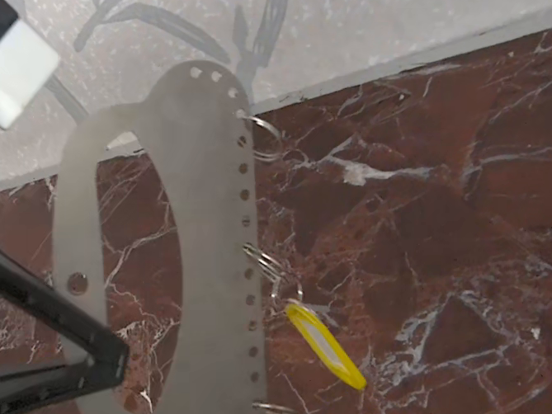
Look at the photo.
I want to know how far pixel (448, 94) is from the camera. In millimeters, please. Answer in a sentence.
The camera sees pixel (448, 94) at a depth of 520 millimeters.
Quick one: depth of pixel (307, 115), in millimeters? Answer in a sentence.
The range from the camera to pixel (307, 115) is 570 millimeters.
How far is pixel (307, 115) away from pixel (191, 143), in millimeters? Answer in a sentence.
The distance from pixel (307, 115) to pixel (191, 143) is 368 millimeters.
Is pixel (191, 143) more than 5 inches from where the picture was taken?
yep
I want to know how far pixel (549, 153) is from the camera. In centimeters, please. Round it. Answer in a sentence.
The depth of pixel (549, 153) is 46 centimeters.
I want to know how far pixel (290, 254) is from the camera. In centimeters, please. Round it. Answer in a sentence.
From the viewpoint of this photo, pixel (290, 254) is 48 centimeters away.
